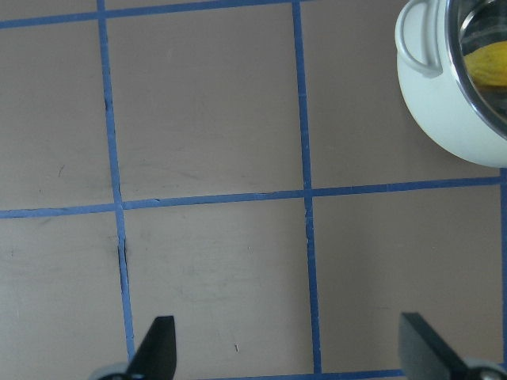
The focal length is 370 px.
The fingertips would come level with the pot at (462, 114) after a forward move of 0.181 meters.
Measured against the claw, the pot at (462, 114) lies right.
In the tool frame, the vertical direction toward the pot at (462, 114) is up.
